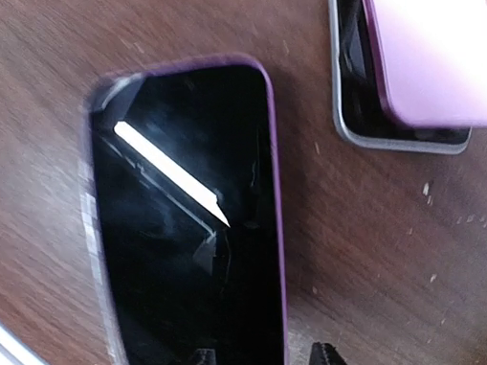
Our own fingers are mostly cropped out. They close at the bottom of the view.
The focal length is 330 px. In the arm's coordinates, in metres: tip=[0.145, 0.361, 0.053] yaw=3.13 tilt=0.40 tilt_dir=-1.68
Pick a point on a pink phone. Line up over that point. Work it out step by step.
Pink phone: at (435, 46)
Where the gripper would land: (258, 326)
Gap right in the image ≈ 0.073 m
Gap up in the image ≈ 0.110 m
Image right, in the arm's axes = (cos(yaw), sin(yaw)) = (cos(3.13), sin(3.13)) = (-1.000, 0.012)
Image up, in the arm's axes = (-sin(yaw), cos(yaw)) = (-0.012, -1.000)
Move = gap right · image right + gap up · image up = 0.073 · (-1.000, 0.012) + 0.110 · (-0.012, -1.000) = (-0.074, -0.109) m
Goal = tip + move = (0.145, 0.361) + (-0.074, -0.109) = (0.071, 0.252) m
Distance to move = √((-0.074)² + (-0.109)²) = 0.132 m
Already lined up (within 0.02 m)? 0.132 ≥ 0.02, so no
